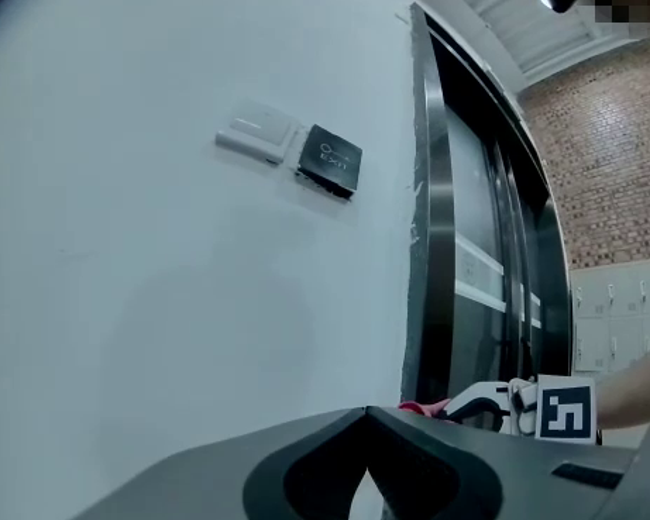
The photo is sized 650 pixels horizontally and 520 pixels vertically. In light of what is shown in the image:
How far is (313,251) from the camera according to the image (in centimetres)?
25.1

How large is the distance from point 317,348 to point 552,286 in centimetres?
206.7

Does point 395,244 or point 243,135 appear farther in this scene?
point 395,244

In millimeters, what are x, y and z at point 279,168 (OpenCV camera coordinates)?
(-57, -112, 260)

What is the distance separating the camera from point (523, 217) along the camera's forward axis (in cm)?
123.6

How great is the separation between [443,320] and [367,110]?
0.39 m

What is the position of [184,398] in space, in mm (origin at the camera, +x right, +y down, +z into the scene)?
(-136, 119, 160)

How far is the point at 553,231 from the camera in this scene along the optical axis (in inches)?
48.72

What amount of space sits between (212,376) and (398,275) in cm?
25.7

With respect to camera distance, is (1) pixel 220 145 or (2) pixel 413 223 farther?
(2) pixel 413 223

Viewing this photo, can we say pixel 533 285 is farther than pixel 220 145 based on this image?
Yes

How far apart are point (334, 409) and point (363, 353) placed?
7.5 centimetres

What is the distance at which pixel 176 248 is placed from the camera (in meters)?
0.20

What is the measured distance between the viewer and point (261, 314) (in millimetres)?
210

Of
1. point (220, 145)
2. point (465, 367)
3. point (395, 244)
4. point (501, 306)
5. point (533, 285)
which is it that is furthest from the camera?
point (533, 285)

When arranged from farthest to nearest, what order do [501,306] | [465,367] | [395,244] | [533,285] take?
[533,285] → [501,306] → [465,367] → [395,244]

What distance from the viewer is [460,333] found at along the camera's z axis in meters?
0.59

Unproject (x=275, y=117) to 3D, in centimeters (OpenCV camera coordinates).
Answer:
(-6.9, -18.6, 26.4)

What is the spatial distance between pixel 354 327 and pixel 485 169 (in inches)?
52.53

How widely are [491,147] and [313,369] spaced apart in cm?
160.8

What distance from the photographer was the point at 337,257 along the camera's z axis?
10.29 inches

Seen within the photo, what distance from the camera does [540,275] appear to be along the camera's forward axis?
48.88 inches

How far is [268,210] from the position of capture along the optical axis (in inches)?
9.50
